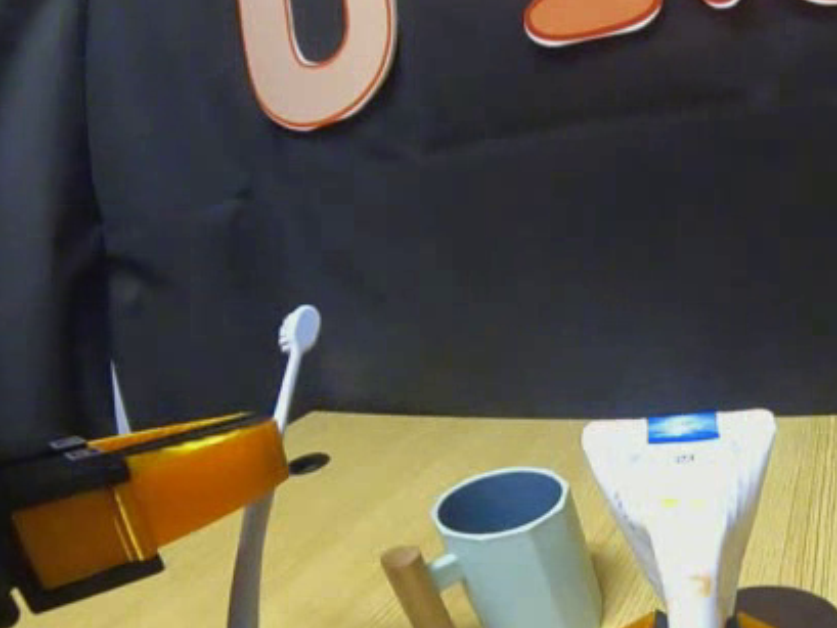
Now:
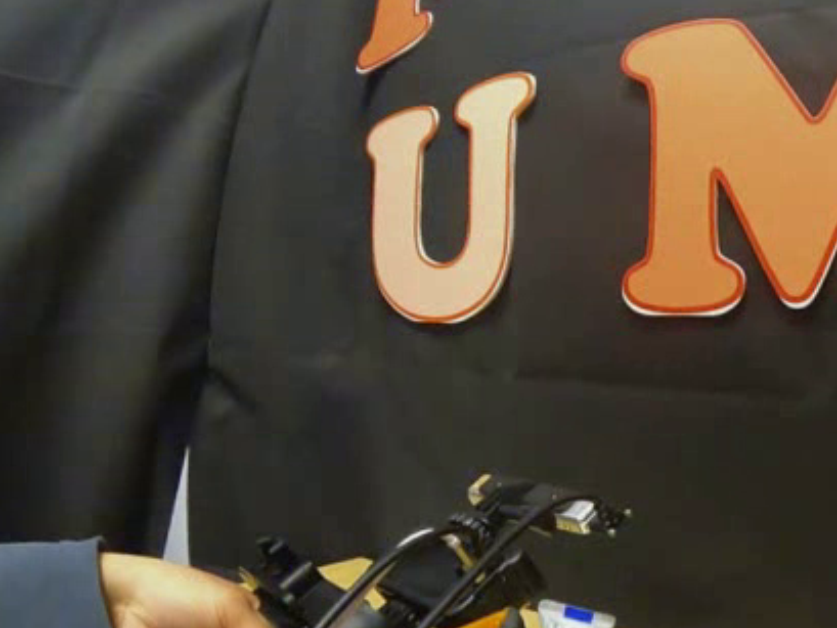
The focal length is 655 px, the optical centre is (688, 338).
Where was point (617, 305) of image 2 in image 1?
[522, 45]
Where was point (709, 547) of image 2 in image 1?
[674, 295]
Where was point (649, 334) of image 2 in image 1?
[563, 68]
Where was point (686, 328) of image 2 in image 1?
[604, 52]
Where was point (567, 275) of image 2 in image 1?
[462, 35]
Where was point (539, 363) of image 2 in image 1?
[448, 134]
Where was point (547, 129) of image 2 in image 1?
out of view
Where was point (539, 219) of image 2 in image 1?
out of view
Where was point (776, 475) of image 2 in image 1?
[734, 199]
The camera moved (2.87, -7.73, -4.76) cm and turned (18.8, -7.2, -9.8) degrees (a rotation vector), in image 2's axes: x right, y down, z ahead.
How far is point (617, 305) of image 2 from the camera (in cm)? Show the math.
Same point in image 1: (522, 45)
Lens distortion: too large to triangulate
Depth: about 60.5 cm
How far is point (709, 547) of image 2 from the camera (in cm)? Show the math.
Same point in image 1: (674, 295)
Lens distortion: too large to triangulate
Depth: about 57.7 cm
